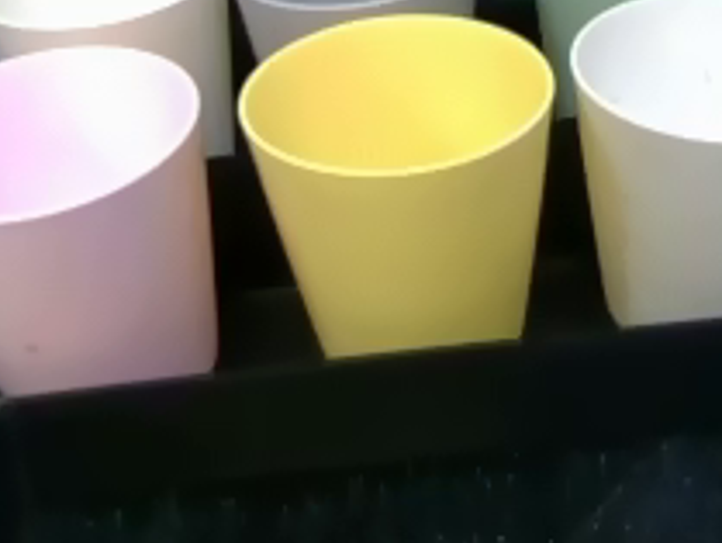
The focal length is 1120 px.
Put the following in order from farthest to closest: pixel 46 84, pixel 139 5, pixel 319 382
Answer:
pixel 139 5
pixel 46 84
pixel 319 382

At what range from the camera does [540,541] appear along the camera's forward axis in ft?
0.887

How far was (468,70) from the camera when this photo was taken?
28.8cm

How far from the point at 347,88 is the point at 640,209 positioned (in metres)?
0.085

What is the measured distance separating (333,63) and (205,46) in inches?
2.57

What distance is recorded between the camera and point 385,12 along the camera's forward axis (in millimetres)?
299

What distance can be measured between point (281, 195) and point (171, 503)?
0.087 m

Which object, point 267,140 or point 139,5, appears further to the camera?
point 139,5

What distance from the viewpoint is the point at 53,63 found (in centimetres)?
29.7

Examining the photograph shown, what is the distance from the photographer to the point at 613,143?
0.253 m

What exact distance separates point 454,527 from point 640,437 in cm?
5.4

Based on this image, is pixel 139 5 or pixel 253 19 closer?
pixel 253 19

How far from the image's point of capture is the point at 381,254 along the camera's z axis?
0.258 metres

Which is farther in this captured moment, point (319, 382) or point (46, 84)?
point (46, 84)

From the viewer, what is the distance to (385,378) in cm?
27.2

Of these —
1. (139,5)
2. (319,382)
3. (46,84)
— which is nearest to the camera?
(319,382)

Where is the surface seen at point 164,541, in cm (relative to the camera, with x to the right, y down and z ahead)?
(-4.6, 6.4, 28.7)

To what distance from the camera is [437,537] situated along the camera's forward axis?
0.905 ft

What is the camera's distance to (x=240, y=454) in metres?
0.288

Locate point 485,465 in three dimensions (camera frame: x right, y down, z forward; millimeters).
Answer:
(32, 49, 291)

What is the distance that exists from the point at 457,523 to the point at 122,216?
0.354 ft

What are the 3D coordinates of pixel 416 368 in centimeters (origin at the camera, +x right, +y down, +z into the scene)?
(1.4, 2.2, 27.0)

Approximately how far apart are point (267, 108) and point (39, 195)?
71mm
